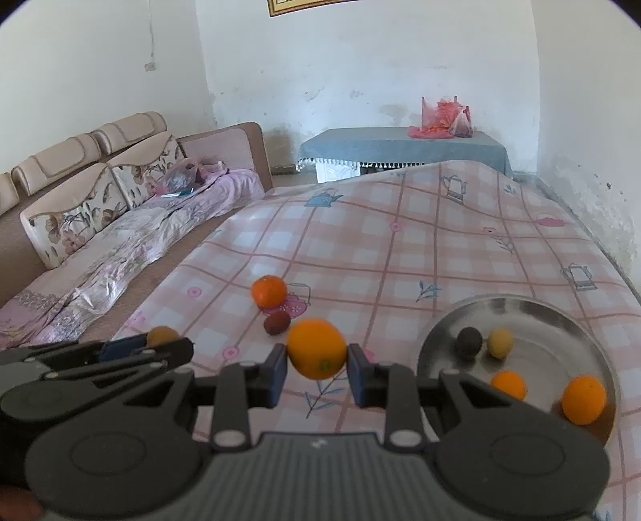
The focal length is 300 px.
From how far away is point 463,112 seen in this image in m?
1.573

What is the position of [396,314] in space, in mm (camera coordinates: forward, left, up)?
(308, -80, -34)

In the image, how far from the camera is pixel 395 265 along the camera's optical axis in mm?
382

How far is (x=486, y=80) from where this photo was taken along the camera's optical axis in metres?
1.624

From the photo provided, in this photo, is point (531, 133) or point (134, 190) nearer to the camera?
point (134, 190)

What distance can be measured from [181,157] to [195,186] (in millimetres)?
442

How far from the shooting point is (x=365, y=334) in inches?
11.44

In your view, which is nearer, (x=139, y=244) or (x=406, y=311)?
(x=406, y=311)

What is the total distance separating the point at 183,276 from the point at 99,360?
244 millimetres

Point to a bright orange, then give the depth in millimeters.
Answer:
(317,349), 134 millimeters

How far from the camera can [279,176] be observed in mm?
2446

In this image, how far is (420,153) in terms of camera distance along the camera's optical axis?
152.7 centimetres

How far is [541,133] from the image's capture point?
165.9 centimetres

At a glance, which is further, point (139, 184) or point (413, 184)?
point (139, 184)

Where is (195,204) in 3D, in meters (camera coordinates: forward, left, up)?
(1.327, 0.603, 0.376)

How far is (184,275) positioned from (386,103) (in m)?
2.260

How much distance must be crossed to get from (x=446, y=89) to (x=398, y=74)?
0.385 meters

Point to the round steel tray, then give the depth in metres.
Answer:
[561, 317], 0.229 metres

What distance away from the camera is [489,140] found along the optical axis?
151.1 cm
